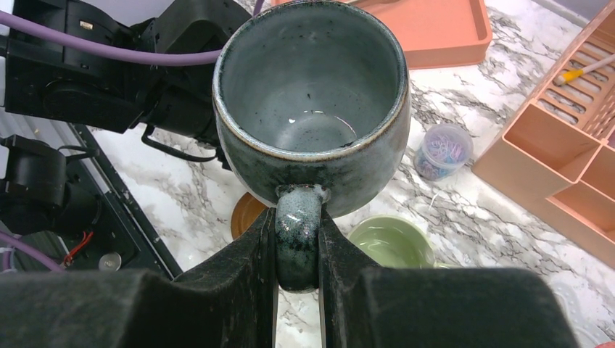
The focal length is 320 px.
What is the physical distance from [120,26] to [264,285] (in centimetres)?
24.7

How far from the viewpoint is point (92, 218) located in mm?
416

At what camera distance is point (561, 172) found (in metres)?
0.371

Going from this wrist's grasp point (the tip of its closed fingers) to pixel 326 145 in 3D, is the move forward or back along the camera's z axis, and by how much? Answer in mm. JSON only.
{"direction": "forward", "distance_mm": 29}

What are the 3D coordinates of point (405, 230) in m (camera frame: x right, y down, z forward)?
(0.103, 0.057, 0.334)

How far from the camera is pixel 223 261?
0.085 m

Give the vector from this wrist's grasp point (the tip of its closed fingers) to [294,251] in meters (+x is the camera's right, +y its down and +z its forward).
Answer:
(0.000, 0.008, -0.039)

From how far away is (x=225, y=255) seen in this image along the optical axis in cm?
9.0

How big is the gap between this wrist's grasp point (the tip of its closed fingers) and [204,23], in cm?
14.5

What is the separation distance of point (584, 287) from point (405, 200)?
22.1 centimetres

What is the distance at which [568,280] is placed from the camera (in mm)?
362

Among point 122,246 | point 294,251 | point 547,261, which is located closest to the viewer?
point 294,251

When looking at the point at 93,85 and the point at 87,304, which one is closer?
the point at 87,304

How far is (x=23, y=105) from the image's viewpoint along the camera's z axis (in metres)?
0.203

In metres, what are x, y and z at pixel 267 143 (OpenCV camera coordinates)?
(-0.023, -0.018, 0.175)

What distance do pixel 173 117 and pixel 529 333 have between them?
0.910 ft

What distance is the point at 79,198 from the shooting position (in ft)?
1.286

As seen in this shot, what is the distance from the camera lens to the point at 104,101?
214mm

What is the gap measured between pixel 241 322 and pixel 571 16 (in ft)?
2.292

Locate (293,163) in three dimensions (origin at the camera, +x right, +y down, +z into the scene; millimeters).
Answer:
(-6, -5, 120)

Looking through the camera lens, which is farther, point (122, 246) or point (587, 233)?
point (122, 246)

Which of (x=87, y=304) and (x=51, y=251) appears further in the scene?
(x=51, y=251)

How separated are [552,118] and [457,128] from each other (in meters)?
0.098

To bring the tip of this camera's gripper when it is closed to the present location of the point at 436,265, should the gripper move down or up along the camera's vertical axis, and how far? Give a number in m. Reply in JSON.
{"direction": "down", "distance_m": 0.089}

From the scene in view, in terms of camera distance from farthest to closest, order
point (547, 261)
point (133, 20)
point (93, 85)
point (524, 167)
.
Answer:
point (133, 20)
point (547, 261)
point (524, 167)
point (93, 85)

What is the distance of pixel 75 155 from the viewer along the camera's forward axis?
1.507 feet

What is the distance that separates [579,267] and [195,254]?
466mm
